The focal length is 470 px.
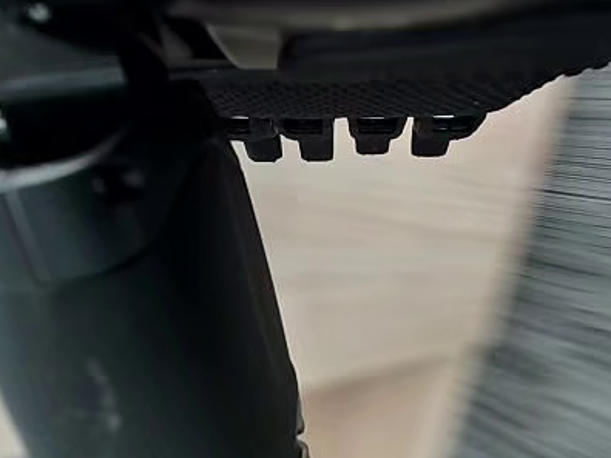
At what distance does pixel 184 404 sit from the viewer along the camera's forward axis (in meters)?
0.06

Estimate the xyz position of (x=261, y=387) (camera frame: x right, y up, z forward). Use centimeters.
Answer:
(-0.6, -2.2, 6.3)

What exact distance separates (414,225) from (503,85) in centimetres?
32.9

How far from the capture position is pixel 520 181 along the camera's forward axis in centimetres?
51.9

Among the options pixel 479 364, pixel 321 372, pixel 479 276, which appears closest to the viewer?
pixel 321 372

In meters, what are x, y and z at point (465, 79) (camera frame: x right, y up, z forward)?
(0.023, 0.021, 0.065)

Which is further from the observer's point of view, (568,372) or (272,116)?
(568,372)

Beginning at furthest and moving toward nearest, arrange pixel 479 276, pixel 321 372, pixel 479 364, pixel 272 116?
1. pixel 479 364
2. pixel 479 276
3. pixel 321 372
4. pixel 272 116

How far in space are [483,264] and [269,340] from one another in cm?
48.2

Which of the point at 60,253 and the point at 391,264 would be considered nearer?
the point at 60,253

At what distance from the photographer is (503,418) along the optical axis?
607 mm

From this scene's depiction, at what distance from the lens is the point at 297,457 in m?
0.07

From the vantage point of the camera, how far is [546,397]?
0.57m

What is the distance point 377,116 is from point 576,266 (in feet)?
1.89

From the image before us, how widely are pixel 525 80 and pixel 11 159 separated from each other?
0.212 feet

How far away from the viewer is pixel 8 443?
0.24 m

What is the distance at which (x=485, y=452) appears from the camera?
621 mm

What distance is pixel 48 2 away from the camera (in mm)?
49

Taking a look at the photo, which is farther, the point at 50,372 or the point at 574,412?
the point at 574,412

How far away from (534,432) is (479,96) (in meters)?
0.64

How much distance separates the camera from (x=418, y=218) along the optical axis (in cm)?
39.3

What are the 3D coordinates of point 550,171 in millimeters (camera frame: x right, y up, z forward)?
(321, 76, 582)

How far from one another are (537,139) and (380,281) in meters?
0.30
